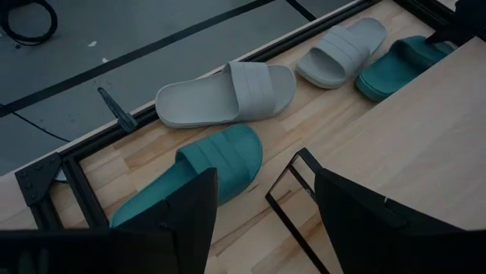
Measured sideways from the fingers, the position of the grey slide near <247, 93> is 0.7 cm left.
